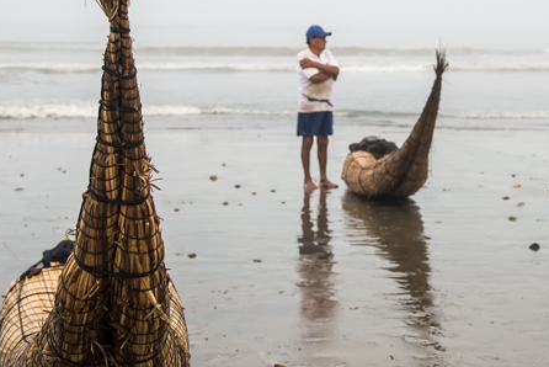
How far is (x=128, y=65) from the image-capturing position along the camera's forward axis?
2.98 m

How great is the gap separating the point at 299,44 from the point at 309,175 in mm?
43109

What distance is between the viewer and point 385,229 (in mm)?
7747

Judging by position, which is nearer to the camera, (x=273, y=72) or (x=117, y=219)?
(x=117, y=219)

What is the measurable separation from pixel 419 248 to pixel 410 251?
160mm

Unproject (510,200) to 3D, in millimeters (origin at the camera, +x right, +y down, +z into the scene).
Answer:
(2498, 178, 9040)

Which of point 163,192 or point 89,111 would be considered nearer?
point 163,192

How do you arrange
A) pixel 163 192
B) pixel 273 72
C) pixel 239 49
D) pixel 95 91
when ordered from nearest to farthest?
pixel 163 192
pixel 95 91
pixel 273 72
pixel 239 49

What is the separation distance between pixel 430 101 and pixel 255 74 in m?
22.2

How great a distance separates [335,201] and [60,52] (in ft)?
107

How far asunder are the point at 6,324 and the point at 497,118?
15.7 meters

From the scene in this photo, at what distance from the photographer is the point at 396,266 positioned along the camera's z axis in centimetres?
642

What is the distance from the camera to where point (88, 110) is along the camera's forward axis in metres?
19.1

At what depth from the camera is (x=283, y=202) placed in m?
9.08

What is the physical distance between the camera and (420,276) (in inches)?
241

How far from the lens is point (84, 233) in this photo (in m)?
3.17

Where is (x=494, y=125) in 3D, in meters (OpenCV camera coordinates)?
(4.44, -1.19, 17.26)

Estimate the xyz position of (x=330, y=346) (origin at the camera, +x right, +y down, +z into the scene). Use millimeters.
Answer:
(307, 885, 4746)

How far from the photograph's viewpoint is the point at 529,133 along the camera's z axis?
15.6 metres

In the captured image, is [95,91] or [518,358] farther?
[95,91]

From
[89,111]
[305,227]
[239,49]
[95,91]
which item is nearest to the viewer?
[305,227]

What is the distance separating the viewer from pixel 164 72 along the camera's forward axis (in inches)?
1225

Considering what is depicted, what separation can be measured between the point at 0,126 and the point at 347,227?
33.1 ft
